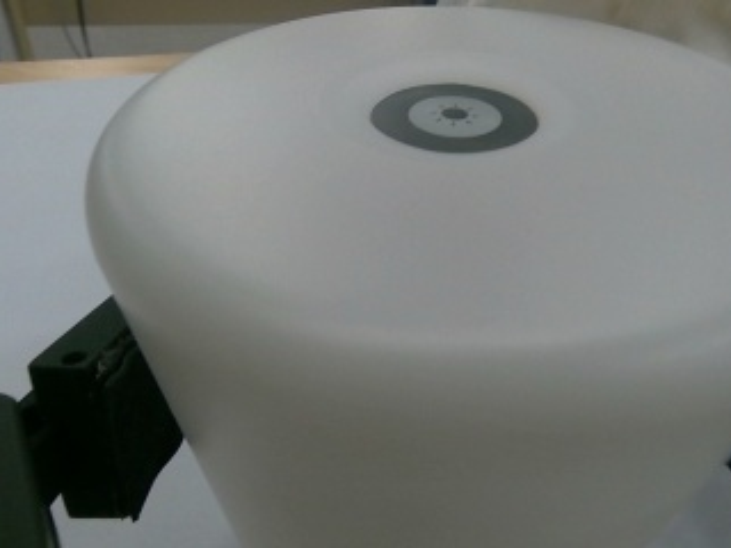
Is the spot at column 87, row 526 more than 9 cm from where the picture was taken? Yes
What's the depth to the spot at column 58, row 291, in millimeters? 207 mm or so.
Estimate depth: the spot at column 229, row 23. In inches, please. I'd estimate 58.8 in.
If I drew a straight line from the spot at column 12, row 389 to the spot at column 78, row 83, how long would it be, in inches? Looks like 10.2 in.
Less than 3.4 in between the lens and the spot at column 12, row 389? No
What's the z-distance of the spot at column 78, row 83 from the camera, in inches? Around 13.7 in.
